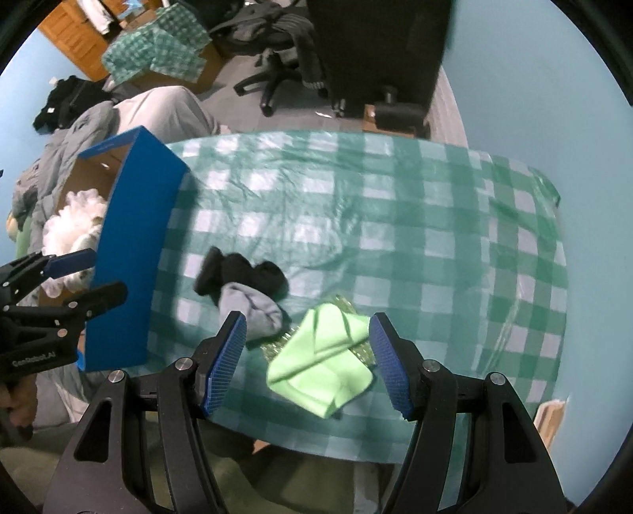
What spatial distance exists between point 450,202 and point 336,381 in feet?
0.753

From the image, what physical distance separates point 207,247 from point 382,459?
13.05 inches

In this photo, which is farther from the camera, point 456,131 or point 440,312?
point 456,131

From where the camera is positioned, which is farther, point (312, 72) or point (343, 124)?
point (343, 124)

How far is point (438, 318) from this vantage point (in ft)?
0.719

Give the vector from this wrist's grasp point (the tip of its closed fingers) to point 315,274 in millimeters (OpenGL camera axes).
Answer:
(8, 17, -127)

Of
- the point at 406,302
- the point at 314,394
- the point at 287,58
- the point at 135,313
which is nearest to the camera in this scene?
the point at 314,394

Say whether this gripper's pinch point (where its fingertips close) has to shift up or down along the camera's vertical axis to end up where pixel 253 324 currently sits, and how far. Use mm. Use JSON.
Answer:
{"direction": "down", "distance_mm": 26}

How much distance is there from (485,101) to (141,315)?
804 millimetres

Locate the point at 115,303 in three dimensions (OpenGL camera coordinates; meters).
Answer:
(-0.136, -0.033, -0.132)

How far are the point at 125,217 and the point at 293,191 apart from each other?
0.209m

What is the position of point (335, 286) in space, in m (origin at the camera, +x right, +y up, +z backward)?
(0.030, -0.031, -0.249)

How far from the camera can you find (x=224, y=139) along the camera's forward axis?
0.319 metres

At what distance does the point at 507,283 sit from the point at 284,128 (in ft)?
4.058

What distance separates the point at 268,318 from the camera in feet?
0.739

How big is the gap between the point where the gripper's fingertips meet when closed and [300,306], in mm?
124

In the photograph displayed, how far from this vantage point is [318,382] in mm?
216

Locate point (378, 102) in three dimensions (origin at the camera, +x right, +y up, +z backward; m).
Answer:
(0.313, 0.672, -0.876)

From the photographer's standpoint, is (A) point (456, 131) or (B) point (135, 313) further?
(A) point (456, 131)

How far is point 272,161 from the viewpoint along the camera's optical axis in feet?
0.970

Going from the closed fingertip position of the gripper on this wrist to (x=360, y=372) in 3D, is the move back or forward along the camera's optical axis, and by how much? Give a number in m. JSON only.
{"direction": "forward", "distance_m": 0.080}

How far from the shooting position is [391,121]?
892 millimetres

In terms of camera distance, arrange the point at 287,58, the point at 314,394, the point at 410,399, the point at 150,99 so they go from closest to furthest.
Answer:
the point at 410,399 → the point at 314,394 → the point at 150,99 → the point at 287,58

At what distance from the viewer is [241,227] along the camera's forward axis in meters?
0.284

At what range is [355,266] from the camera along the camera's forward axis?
249 millimetres

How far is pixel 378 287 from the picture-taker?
0.240 metres

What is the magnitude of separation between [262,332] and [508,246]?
0.959 feet
